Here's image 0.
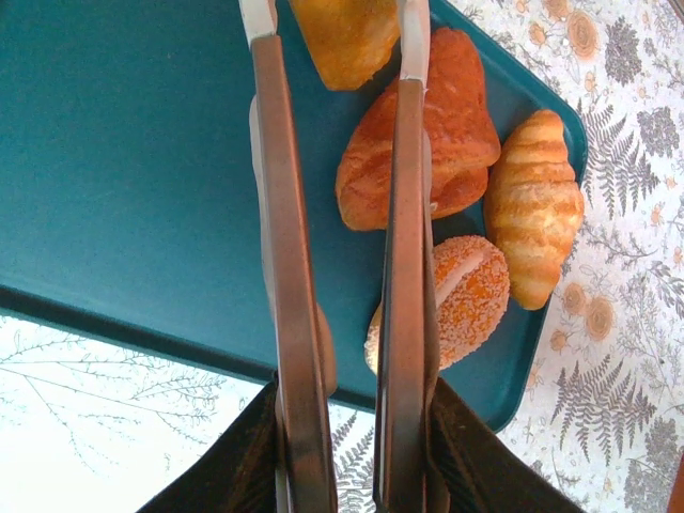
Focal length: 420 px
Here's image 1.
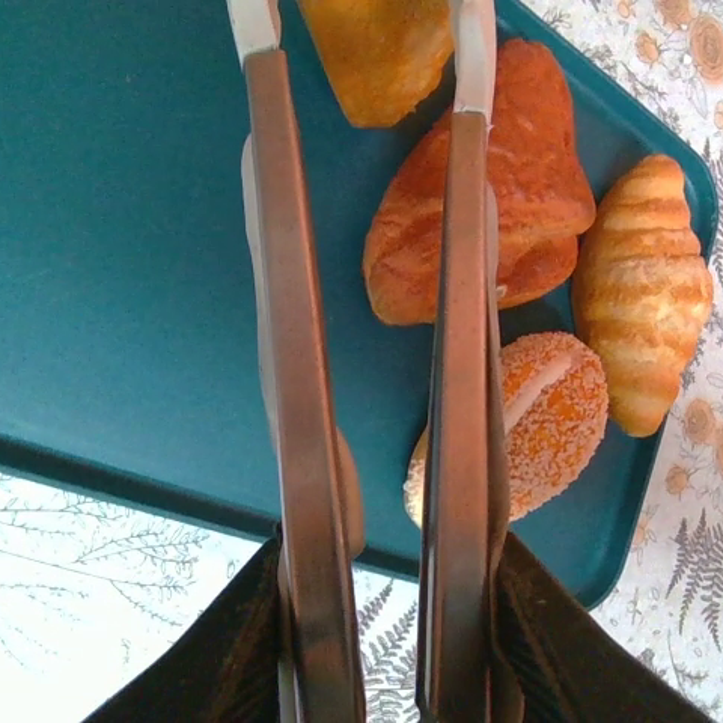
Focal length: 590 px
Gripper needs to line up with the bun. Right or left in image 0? right
